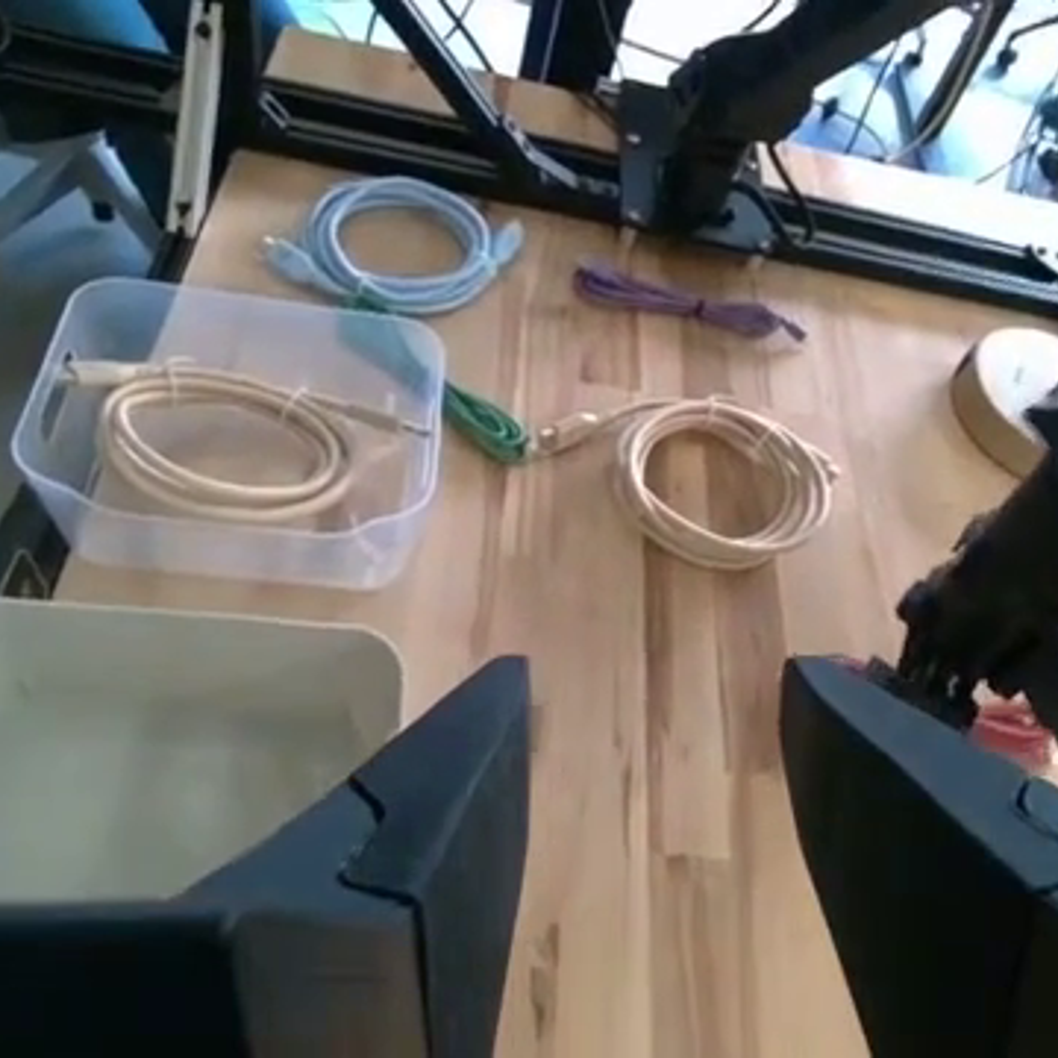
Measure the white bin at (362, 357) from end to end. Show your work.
True span ~ 20.4 cm
Opposite edges: (26, 408), (436, 467)
Apparent span = sqrt((436 - 26)**2 + (467 - 408)**2) = 414 px
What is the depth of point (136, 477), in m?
0.464
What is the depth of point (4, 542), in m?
0.446
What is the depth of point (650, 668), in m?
0.545
